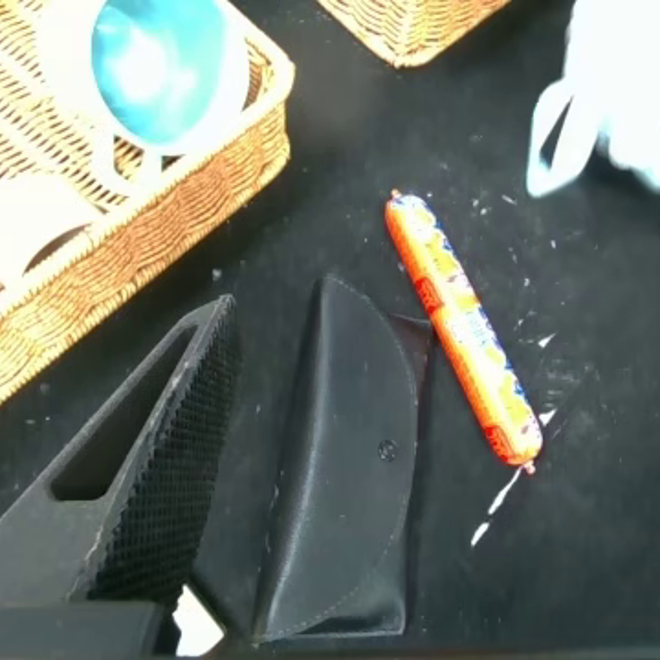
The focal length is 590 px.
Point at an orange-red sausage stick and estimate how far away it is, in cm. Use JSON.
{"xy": [461, 349], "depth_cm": 31.7}
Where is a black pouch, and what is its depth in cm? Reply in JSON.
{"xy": [332, 459], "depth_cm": 26.8}
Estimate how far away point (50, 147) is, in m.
0.328
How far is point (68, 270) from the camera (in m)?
0.259
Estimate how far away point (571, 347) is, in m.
0.351
